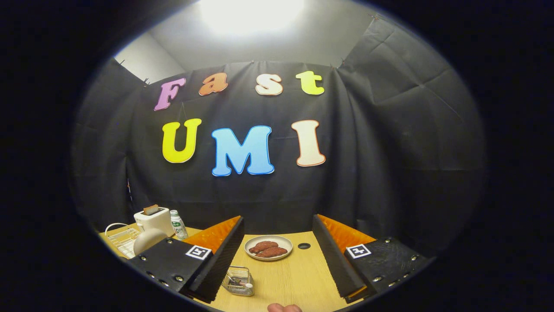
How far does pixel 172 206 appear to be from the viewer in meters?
0.640

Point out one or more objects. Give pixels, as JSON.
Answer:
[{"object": "counter", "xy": [299, 277]}, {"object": "dish rack", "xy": [122, 240]}]

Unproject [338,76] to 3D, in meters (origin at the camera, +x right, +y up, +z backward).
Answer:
(0.427, 0.740, -0.818)

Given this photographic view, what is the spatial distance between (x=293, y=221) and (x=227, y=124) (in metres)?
0.726

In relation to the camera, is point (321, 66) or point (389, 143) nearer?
point (389, 143)

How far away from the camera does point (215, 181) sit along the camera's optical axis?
0.703 meters

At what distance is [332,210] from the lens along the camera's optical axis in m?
0.747

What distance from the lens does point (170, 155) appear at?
670mm

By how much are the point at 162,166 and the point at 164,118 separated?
381 millimetres

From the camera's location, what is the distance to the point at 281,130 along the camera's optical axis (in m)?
0.774

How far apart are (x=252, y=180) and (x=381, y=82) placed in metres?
0.943

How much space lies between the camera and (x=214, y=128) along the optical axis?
732mm

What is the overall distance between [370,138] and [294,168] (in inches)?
18.70

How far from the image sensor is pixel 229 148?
731mm

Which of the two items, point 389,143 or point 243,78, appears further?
point 243,78

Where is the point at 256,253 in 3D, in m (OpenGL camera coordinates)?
(-0.096, -0.408, -0.435)

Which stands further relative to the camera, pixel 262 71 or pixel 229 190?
pixel 262 71

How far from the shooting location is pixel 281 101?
2.618 ft
